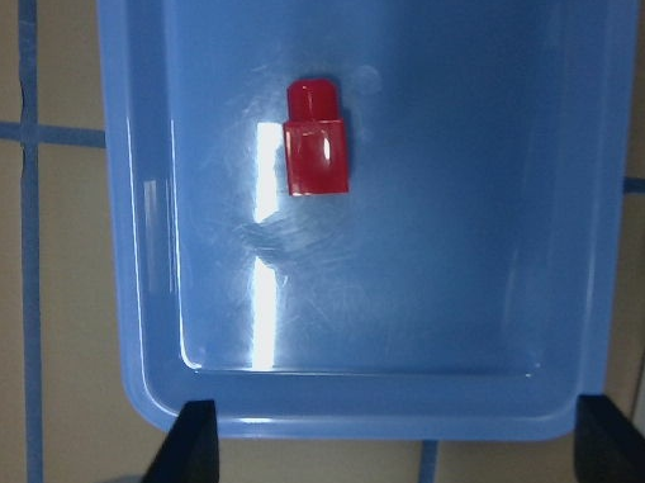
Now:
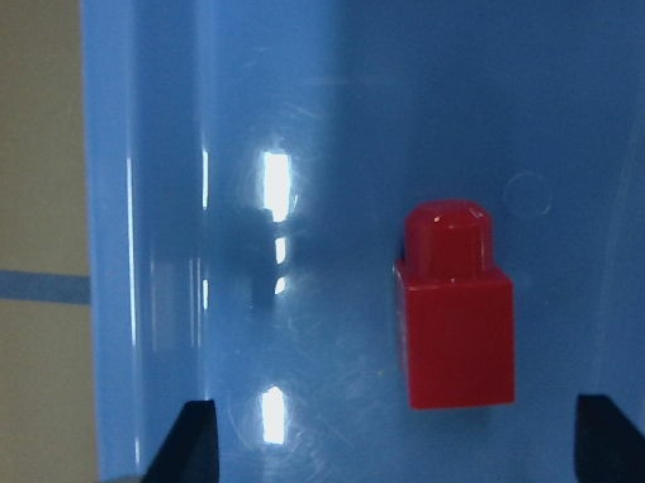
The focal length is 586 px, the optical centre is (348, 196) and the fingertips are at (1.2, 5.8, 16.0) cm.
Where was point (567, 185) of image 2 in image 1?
[388, 76]
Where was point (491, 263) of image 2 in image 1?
[336, 113]
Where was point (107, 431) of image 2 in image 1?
[117, 211]
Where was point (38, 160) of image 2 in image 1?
[70, 58]
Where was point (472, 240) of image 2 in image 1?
[323, 98]
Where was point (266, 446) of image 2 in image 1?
[210, 221]
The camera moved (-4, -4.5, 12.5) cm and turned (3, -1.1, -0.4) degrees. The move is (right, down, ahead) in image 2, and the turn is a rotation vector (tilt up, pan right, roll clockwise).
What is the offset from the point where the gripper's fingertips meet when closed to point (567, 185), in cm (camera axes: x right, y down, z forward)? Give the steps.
In image 1: (388, 76)
Lens distortion: small
Corrected for the turn = (388, 76) rotated by (-3, 1.1, 0.4) degrees = (400, 108)
Shift in x = 400 - 567 = -167 px
Pixels from centre = 400 - 348 = 52 px
Depth = (focal length × move right - pixels from centre × move ahead) / shift = (586 × (-4) - 52 × 12.5) / (-167) = (-2344 - 650) / (-167) = -2994 / (-167) = 17.9 cm
Right of the camera = (x - centre x) × depth / focal length = (567 - 348) × 17.9 / 586 = 6.7 cm
Down from the camera = (y - centre y) × depth / focal length = (185 - 196) × 17.9 / 586 = -0.3 cm
Offset = (right, down, depth) - fingertips = (6.7, -0.3, 17.9) - (1.2, 5.8, 16.0) = (5.5, -6.1, 1.9) cm
If I closed now, would that point be between the fingertips? no
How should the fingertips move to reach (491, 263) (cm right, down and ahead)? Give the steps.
In image 1: (336, 113)
Lens distortion: small
Corrected for the turn = (336, 113) rotated by (-3, 1.1, 0.4) degrees = (348, 144)
Shift in x = 348 - 491 = -143 px
Pixels from centre = 348 - 348 = 0 px
Depth = (focal length × move right - pixels from centre × move ahead) / shift = (586 × (-4) - 0 × 12.5) / (-143) = (-2344 - 0) / (-143) = -2344 / (-143) = 16.4 cm
Right of the camera = (x - centre x) × depth / focal length = (491 - 348) × 16.4 / 586 = 4.0 cm
Down from the camera = (y - centre y) × depth / focal length = (263 - 196) × 16.4 / 586 = 1.9 cm
Offset = (right, down, depth) - fingertips = (4.0, 1.9, 16.4) - (1.2, 5.8, 16.0) = (2.8, -3.9, 0.4) cm
If I closed now, would that point be between the fingertips? no
